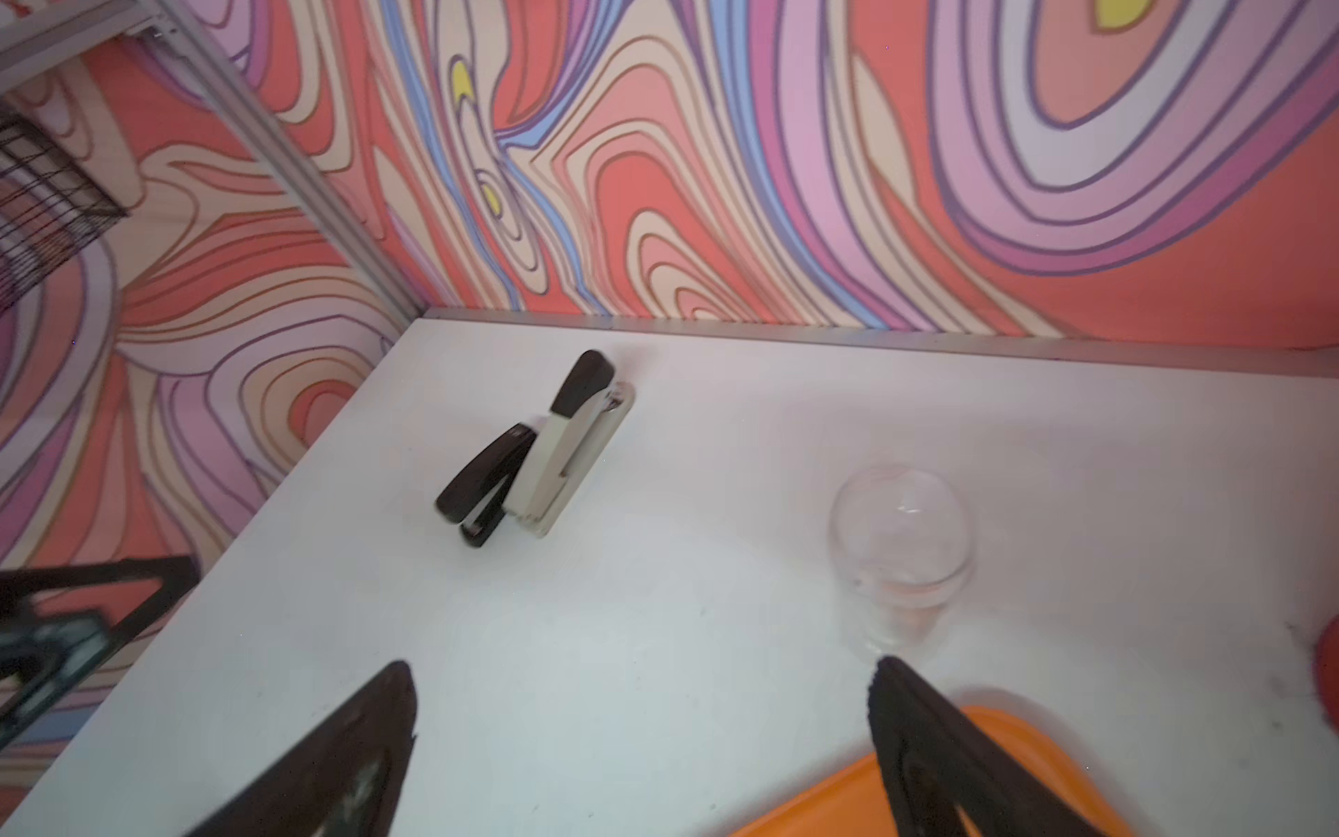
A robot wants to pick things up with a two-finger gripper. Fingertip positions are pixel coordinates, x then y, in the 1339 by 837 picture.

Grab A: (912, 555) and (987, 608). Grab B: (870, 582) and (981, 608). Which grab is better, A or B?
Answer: A

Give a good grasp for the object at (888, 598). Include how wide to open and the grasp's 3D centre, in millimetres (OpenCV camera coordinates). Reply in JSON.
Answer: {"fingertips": [[899, 562], [923, 636]], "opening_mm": 41, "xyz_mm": [156, 99, 276]}

